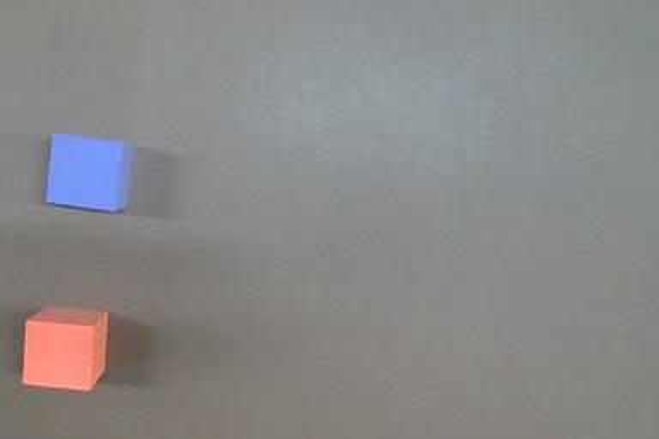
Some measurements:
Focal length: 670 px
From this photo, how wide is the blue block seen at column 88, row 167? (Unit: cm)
7.0 cm.
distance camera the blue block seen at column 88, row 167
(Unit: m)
0.573 m.
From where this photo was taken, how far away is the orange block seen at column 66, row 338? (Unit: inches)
23.3 in.
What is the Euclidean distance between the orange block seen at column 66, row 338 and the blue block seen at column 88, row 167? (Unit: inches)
6.1 in.
